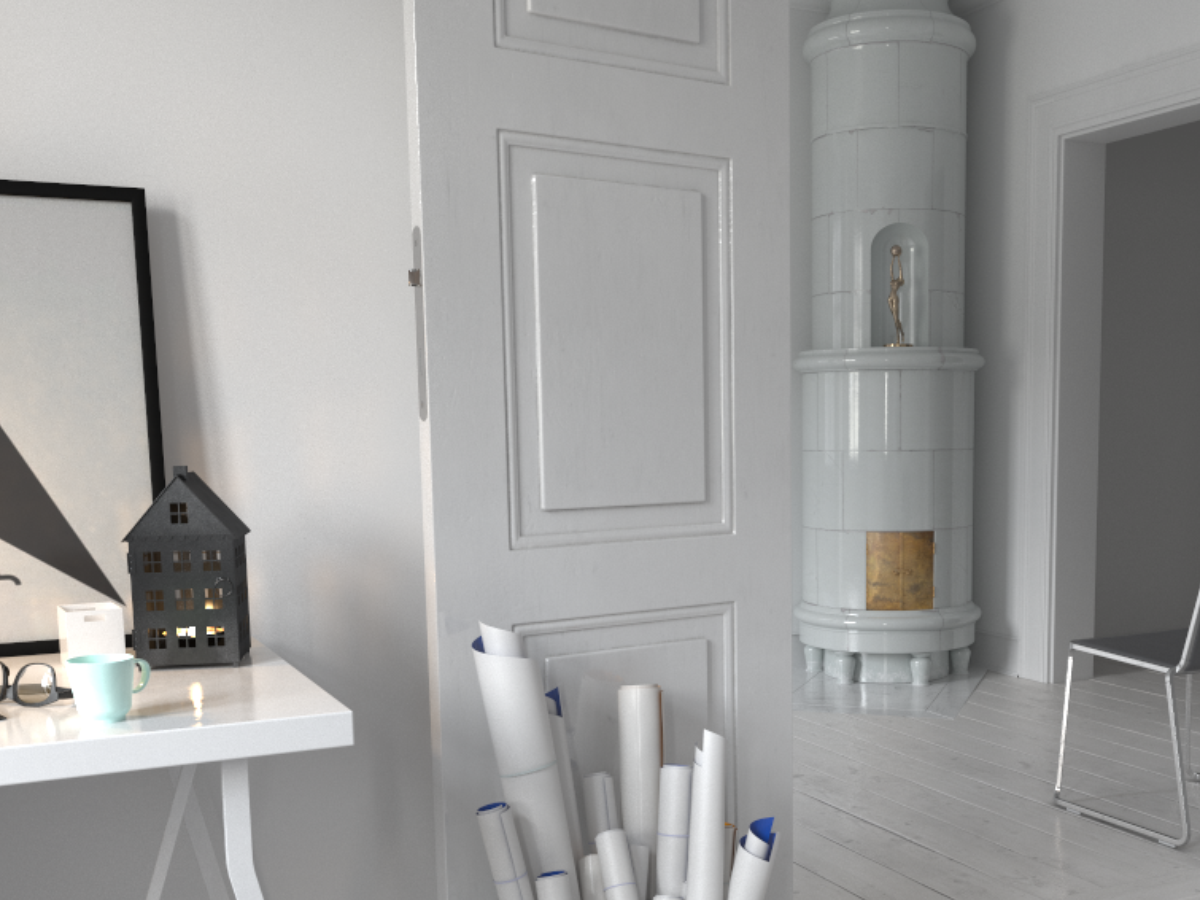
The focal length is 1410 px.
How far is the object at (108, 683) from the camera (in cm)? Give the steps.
Opposite edges: (67, 671), (150, 671)
True size ≈ 8.5 cm
Size in pixels = 150 - 67 = 83 px
Depth = focal length · true size / size in pixels = 1410 · 8.5 / 83 = 144.4 cm
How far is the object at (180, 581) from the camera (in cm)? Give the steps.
Opposite edges: (185, 470), (191, 665)
True size ≈ 24.5 cm
Size in pixels = √((191 - 185)² + (665 - 470)²) = 195 px
Depth = focal length · true size / size in pixels = 1410 · 24.5 / 195 = 177.2 cm
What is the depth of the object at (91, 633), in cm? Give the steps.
Opposite edges: (58, 633), (124, 633)
True size ≈ 8.3 cm
Size in pixels = 124 - 58 = 66 px
Depth = focal length · true size / size in pixels = 1410 · 8.3 / 66 = 177.3 cm
